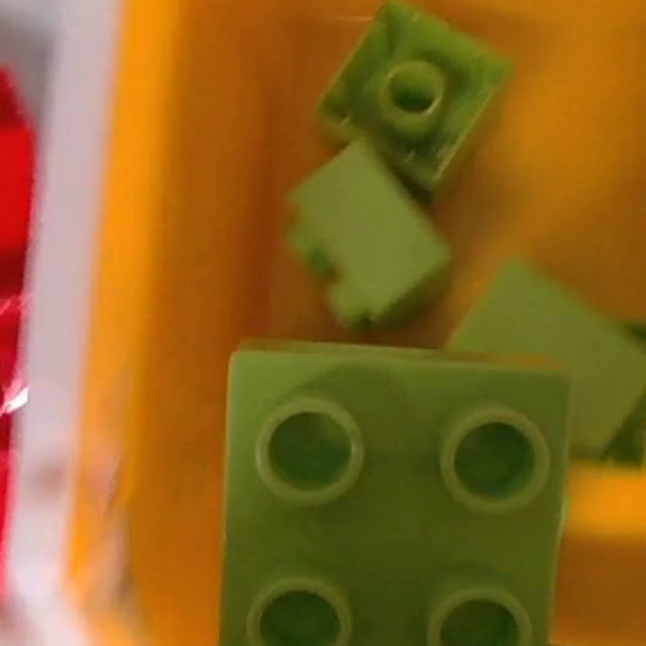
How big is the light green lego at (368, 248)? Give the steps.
Physical size ≈ 3.4 cm
Opposite edges: (313, 175), (413, 308)
Size in the image = √((413 - 313)² + (308 - 175)²) = 166 px
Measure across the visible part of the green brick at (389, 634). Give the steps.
Physical size ≈ 2.9 cm
Opposite edges: (222, 628), (546, 640)
Size in the image = √((546 - 222)² + (640 - 628)²) = 324 px
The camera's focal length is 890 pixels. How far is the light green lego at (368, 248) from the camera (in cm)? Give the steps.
Depth = focal length · physical size / size in the image = 890 · 3.4 / 166 = 18.2 cm
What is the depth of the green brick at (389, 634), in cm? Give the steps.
Depth = focal length · physical size / size in the image = 890 · 2.9 / 324 = 8.0 cm
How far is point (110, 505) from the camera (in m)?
0.13
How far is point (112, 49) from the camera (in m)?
0.14
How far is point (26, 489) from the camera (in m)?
0.14
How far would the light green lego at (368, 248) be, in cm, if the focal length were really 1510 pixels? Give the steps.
Depth = focal length · physical size / size in the image = 1510 · 3.4 / 166 = 30.9 cm
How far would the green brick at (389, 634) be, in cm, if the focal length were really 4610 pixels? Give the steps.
Depth = focal length · physical size / size in the image = 4610 · 2.9 / 324 = 41.3 cm
